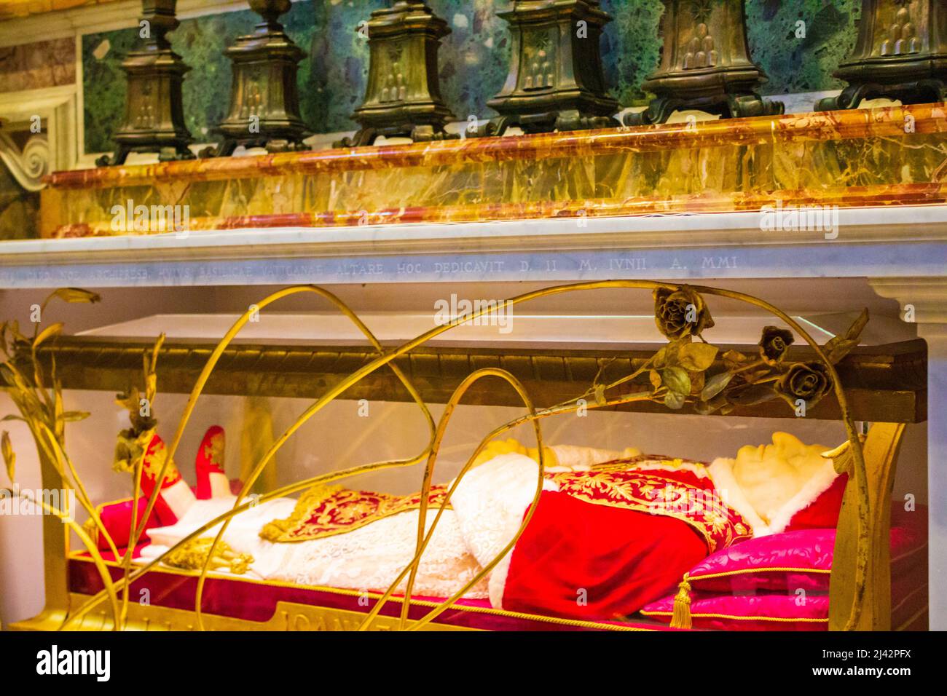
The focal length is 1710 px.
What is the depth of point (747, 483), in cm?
388.2
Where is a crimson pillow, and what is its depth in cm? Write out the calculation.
Position in the image: (120, 522)
Edge pixels: (90, 535), (152, 509)
Size in the image = √((152 - 90)² + (535 - 509)²) = 67 px
Actual size ≈ 18.1 cm
Distance from the camera = focal length · actual size / size in the image = 1710 · 18.1 / 67 = 462.0 cm
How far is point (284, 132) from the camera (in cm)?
504.1
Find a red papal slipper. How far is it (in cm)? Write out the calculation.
Position in the image: (211, 465)
Edge pixels: (210, 497), (212, 425)
Size in the image = √((212 - 210)² + (497 - 425)²) = 72 px
Actual size ≈ 19.3 cm
Distance from the camera = focal length · actual size / size in the image = 1710 · 19.3 / 72 = 458.4 cm
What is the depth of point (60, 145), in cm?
572.8
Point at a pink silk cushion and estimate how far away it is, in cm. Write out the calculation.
Position in the image: (795, 608)
Edge pixels: (644, 614), (925, 599)
Size in the image = √((925 - 644)² + (614 - 599)²) = 281 px
Actual size ≈ 62.2 cm
Distance from the camera = focal length · actual size / size in the image = 1710 · 62.2 / 281 = 378.5 cm
